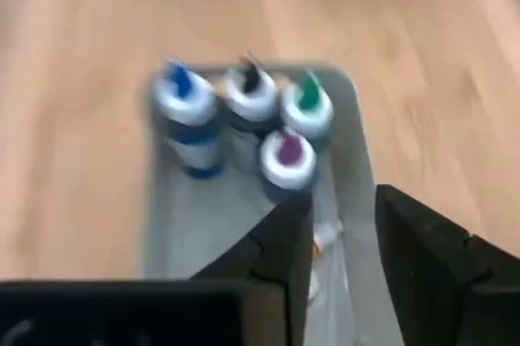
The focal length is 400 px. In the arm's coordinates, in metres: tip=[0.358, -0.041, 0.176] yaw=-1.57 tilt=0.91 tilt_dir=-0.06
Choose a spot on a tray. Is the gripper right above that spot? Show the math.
Tray: pixel (351, 318)
Where the gripper would land: (300, 302)
Offset right in the image ≈ 0.035 m
Offset up in the image ≈ -0.010 m
Image right, in the arm's axes = (cos(yaw), sin(yaw)) = (cos(-1.57), sin(-1.57)) = (0.001, -1.000)
Image up, in the arm's axes = (-sin(yaw), cos(yaw)) = (1.000, 0.001)
Move = offset right × image right + offset up × image up = 0.035 × (0.001, -1.000) + (-0.010) × (1.000, 0.001) = (-0.010, -0.035) m
New position = tip + move = (0.358, -0.041) + (-0.010, -0.035) = (0.348, -0.076) m
Distance to move = √((-0.010)² + (-0.035)²) = 0.036 m
Lined up (within 0.02 m)? 0.036 ≥ 0.02, so no
